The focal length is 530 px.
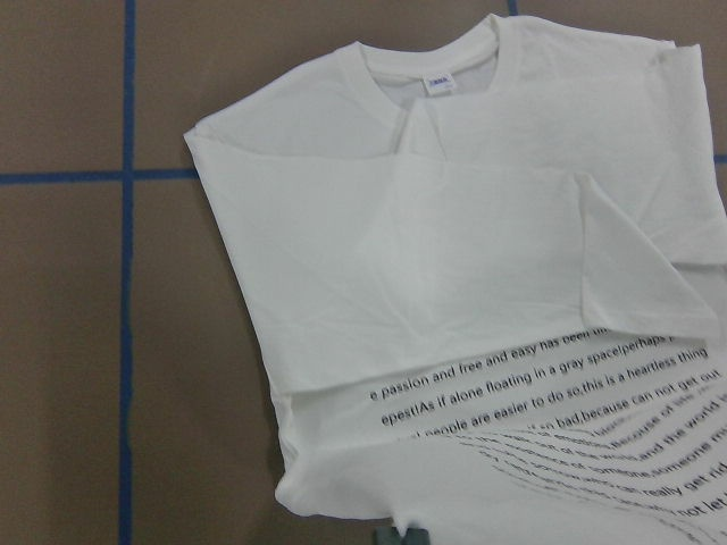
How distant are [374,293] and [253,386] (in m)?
0.120

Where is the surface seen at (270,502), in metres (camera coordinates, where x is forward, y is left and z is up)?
(0.406, 0.072, -0.174)

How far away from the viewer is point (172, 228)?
1.451 ft

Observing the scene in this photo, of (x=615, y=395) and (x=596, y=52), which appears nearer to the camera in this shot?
(x=615, y=395)

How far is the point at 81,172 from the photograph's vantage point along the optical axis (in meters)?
0.444

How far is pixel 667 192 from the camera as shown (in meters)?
0.469

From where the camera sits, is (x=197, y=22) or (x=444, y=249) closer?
(x=444, y=249)

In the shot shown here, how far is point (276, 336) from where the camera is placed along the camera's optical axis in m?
0.423

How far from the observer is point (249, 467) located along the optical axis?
41.1 cm

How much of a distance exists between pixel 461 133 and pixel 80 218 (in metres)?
0.331

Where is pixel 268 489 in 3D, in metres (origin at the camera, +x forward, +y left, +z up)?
(0.407, 0.074, -0.165)

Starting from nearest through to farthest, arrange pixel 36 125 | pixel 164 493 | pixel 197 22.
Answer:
pixel 164 493 < pixel 36 125 < pixel 197 22

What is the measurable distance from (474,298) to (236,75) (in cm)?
28.9

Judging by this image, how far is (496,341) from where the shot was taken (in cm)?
43.4

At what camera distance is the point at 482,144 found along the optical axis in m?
0.475

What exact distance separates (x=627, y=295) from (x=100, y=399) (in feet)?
1.443

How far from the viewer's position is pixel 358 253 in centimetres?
43.2

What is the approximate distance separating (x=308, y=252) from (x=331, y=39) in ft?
0.697

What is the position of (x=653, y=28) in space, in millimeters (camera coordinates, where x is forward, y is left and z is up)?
(527, -290, 247)

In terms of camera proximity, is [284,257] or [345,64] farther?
[345,64]

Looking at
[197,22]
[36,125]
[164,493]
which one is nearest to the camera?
[164,493]

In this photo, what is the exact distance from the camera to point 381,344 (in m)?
0.419

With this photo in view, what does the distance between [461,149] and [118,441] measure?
37.0 centimetres
